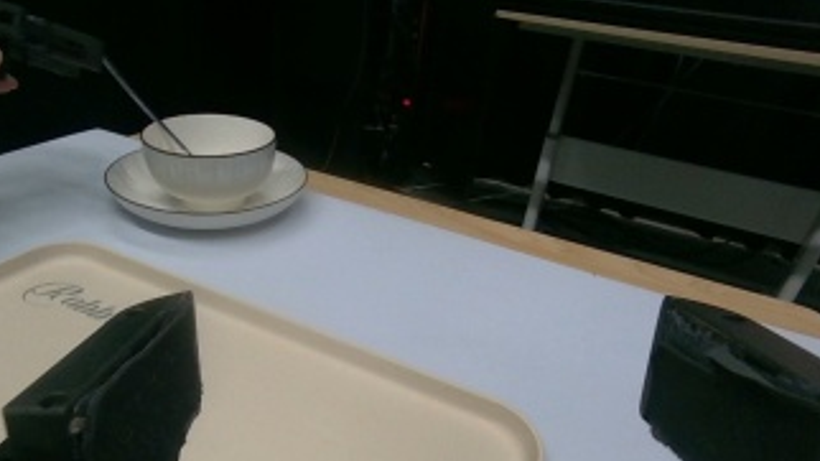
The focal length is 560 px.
(1) If you counted objects on each side of the photo's vertical midline, which side's count, right or left, would include the bowl at column 215, row 177?
Solution: left
(2) Would turning the camera right reduce the error in centring the bowl at column 215, row 177?
Solution: no
